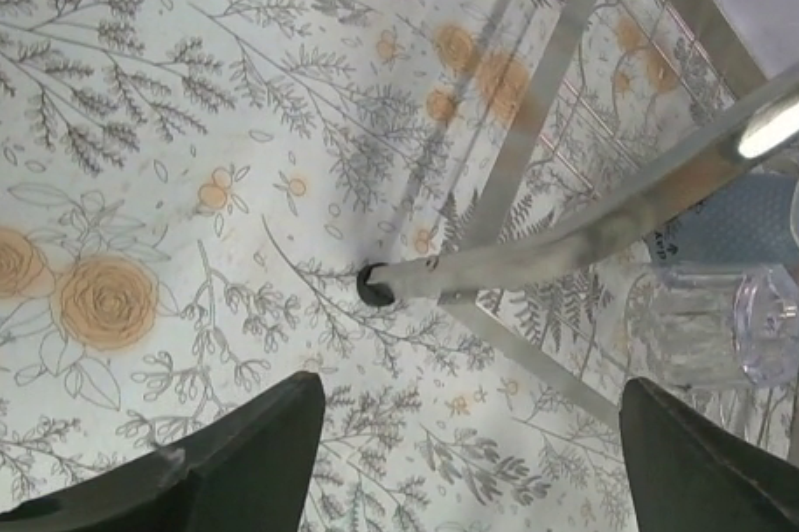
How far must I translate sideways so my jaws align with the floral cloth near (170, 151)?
Left by 132 mm
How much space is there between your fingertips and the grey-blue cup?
294 mm
